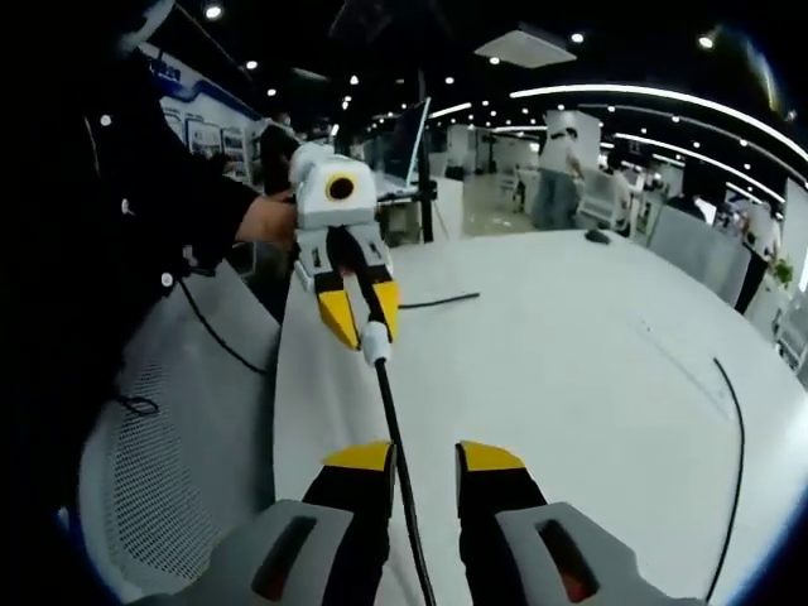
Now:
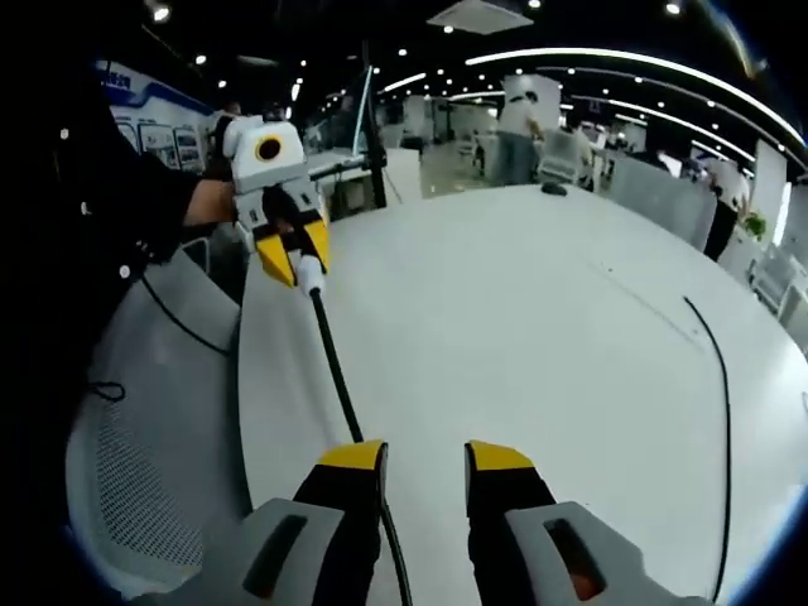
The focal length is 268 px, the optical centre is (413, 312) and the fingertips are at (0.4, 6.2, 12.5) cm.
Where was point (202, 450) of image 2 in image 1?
[230, 468]
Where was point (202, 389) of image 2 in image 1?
[235, 407]
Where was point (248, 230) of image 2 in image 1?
[309, 274]
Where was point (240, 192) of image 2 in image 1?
[303, 227]
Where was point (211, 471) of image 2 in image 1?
[238, 489]
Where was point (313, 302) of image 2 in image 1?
[377, 370]
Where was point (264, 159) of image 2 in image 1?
[334, 199]
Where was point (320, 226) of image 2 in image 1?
[389, 288]
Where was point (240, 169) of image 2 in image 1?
[307, 204]
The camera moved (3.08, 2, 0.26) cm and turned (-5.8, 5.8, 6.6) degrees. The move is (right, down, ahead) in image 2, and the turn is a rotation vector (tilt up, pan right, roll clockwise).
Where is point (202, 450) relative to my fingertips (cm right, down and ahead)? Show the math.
Same point in image 1: (230, 468)
Lens distortion: too large to triangulate
Depth by eye ≈ 17.6 cm
Right of the camera ≈ -20.7 cm
Down from the camera ≈ 13.5 cm
From the fingertips = (right, down, depth) - fingertips = (-20.7, 13.5, 17.6) - (0.4, 6.2, 12.5) = (-21.1, 7.3, 5.1) cm
Between the fingers? no
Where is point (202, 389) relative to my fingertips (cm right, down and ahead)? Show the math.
Same point in image 1: (235, 407)
Lens distortion: too large to triangulate
Depth by eye ≈ 22.7 cm
Right of the camera ≈ -24.0 cm
Down from the camera ≈ 8.8 cm
From the fingertips = (right, down, depth) - fingertips = (-24.0, 8.8, 22.7) - (0.4, 6.2, 12.5) = (-24.4, 2.6, 10.2) cm
Between the fingers? no
